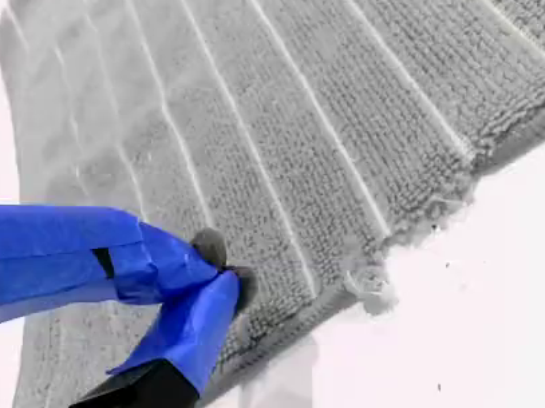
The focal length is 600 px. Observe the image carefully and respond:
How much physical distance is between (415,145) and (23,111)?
0.741ft

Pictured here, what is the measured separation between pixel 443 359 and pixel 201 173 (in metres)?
0.101

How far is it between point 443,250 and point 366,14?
7.6 cm

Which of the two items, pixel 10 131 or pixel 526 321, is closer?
pixel 526 321

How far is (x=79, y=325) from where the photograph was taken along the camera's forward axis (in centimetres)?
21.0

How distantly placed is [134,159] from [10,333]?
0.287ft

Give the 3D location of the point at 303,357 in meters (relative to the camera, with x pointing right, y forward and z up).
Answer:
(0.008, 0.150, -0.038)

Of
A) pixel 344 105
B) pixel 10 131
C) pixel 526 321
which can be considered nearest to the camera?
pixel 526 321

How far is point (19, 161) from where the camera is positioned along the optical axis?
29.0cm

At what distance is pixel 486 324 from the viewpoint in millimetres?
121

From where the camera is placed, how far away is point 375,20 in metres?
0.169

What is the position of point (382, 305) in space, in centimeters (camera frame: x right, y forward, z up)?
(2.5, 13.9, -2.3)

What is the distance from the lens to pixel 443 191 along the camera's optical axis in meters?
0.137

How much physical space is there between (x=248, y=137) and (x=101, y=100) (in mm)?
97

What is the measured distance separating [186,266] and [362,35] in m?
0.090

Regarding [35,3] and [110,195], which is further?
[35,3]

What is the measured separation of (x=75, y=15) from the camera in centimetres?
29.9

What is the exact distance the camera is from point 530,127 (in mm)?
128

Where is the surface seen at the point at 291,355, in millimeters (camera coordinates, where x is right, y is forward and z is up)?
(5, 153, -38)

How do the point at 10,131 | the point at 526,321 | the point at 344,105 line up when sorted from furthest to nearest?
the point at 10,131 > the point at 344,105 > the point at 526,321

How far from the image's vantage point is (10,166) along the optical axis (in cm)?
29.9

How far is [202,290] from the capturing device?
0.124 meters

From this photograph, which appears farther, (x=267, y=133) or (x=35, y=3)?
(x=35, y=3)
